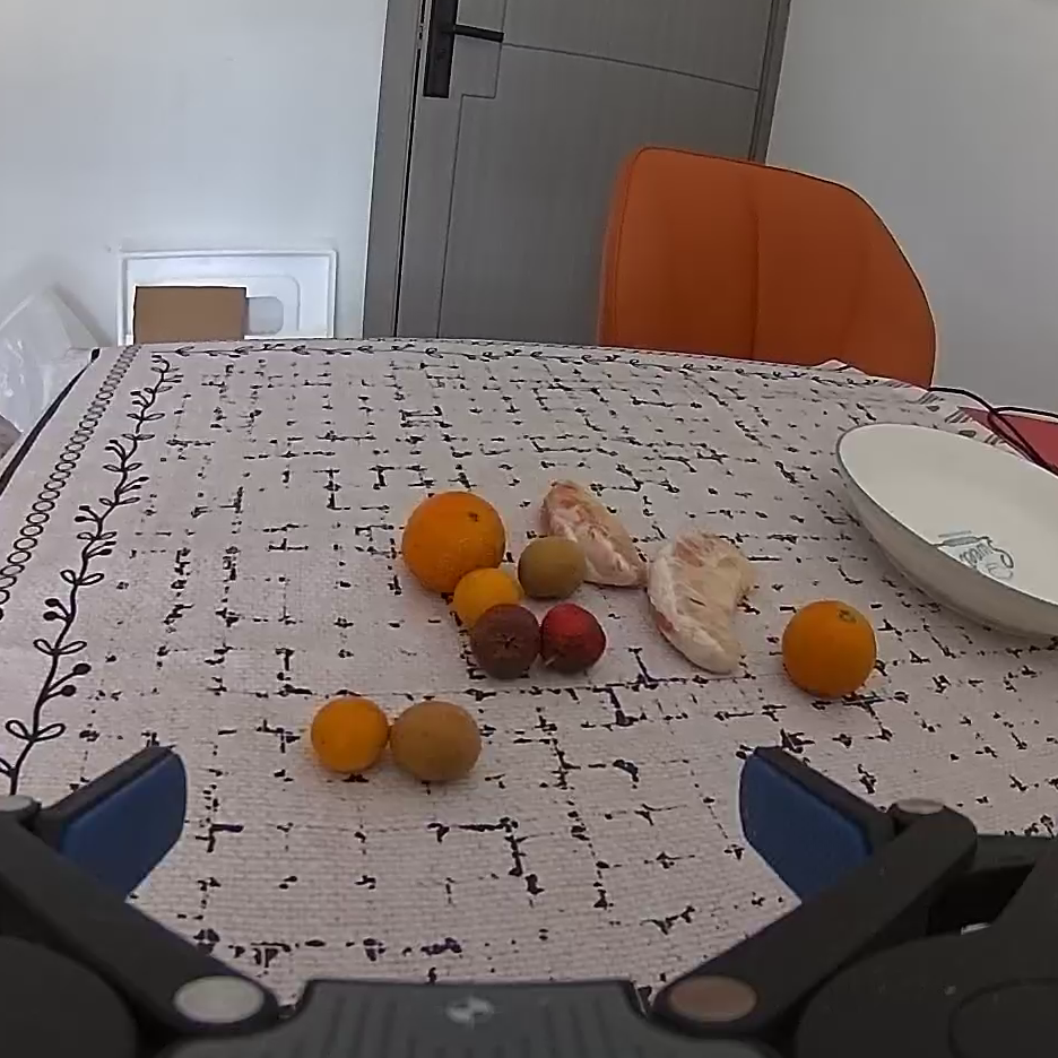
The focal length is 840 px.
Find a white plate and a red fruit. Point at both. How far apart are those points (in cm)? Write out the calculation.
White plate: pixel (981, 527), depth ≈ 44.1 cm
Red fruit: pixel (573, 639), depth ≈ 29.9 cm
Difference across the image ≈ 27.6 cm
Depth difference = 44.1 - 29.9 = 14.2 cm
Total distance = √(difference across the image² + depth difference²) = √(27.6² + 14.2²) = 31.0 cm
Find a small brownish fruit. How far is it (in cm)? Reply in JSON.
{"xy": [554, 567], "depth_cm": 33.9}
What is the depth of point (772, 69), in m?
1.610
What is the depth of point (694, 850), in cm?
23.9
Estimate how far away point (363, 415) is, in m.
0.484
